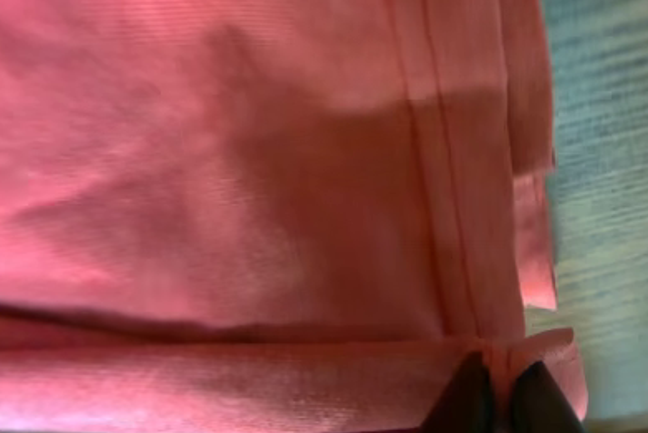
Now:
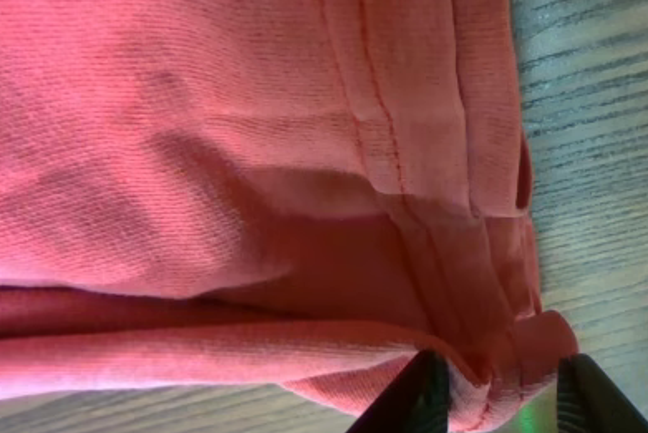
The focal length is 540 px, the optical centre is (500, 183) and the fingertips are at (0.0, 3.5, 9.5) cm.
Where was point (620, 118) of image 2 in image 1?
[622, 99]
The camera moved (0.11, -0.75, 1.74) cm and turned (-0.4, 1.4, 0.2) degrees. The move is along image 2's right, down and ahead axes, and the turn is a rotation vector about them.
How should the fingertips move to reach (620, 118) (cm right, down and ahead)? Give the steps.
Match in image 1: (622, 99)
Lens distortion: small
With the camera's turn undone = (622, 99) rotated by (0.4, -1.4, -0.2) degrees = (608, 95)
Parallax in y = 95 - 118 = -23 px
Pixels from centre = 95 - 183 = -88 px
Depth = (focal length · move down - pixels from centre · move ahead) / parallax = (540 · (-0.75) - (-88) · 1.74) / (-23) = (-405 - (-153.12)) / (-23) = -251.88 / (-23) = 11.0 cm
Right of the camera = (x - centre x) · depth / focal length = (620 - 500) · 11.0 / 540 = 2.4 cm
Down from the camera = (y - centre y) · depth / focal length = (118 - 183) · 11.0 / 540 = -1.3 cm
Offset = (right, down, depth) - fingertips = (2.4, -1.3, 11.0) - (0.0, 3.5, 9.5) = (2.4, -4.8, 1.5) cm
Would closing now pinch that exact spot? no
